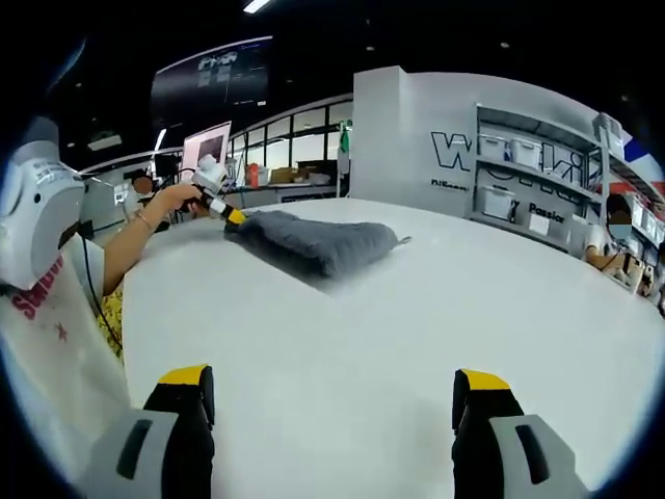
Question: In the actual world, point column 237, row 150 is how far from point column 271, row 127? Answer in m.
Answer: Somewhere around 1.544 meters.

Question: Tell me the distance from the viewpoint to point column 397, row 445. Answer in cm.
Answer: Maybe 9.2 centimeters.

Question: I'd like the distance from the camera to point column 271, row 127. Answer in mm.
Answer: Its depth is about 4336 millimeters.

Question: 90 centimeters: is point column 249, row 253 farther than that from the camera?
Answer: no

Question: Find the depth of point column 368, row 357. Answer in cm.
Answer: It's roughly 16.4 centimeters from the lens.

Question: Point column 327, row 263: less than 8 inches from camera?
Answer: no

